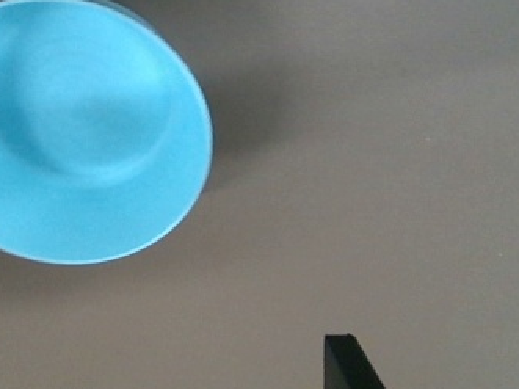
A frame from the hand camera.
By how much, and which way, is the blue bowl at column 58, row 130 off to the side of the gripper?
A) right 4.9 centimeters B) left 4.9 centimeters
B
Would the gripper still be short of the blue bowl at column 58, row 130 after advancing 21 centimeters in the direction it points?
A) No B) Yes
A
